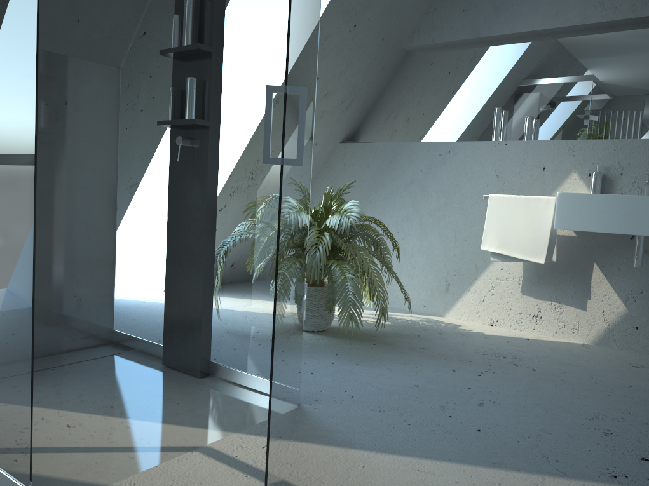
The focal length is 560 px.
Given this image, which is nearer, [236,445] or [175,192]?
[236,445]

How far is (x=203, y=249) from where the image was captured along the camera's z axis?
7.72 feet

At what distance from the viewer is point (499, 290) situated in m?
3.72

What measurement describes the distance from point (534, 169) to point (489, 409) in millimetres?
1882

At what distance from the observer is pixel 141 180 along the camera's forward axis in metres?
2.69

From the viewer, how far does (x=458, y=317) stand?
391 centimetres

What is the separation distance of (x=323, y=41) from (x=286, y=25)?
4.90ft

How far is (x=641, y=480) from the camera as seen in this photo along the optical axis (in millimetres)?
1690

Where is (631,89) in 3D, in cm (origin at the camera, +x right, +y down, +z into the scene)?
(182, -91, 333)

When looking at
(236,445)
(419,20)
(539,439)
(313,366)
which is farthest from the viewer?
(419,20)

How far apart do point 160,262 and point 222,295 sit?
0.43 metres

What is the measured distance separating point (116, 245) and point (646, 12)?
316 centimetres

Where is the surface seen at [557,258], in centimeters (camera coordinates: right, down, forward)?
(145, 10, 350)

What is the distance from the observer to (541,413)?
220 cm

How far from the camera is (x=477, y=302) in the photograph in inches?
150

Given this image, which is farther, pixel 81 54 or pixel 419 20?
pixel 419 20

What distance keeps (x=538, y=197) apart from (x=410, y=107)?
1290 mm

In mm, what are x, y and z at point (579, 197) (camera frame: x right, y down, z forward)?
(1375, -244, 3041)

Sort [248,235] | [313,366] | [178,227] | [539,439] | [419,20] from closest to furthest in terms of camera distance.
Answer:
[539,439] → [248,235] → [178,227] → [313,366] → [419,20]

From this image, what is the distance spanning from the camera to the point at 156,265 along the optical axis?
264 cm

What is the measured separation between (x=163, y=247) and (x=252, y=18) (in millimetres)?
1087

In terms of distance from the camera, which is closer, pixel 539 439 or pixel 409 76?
pixel 539 439

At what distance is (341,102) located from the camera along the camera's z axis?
4.10 m
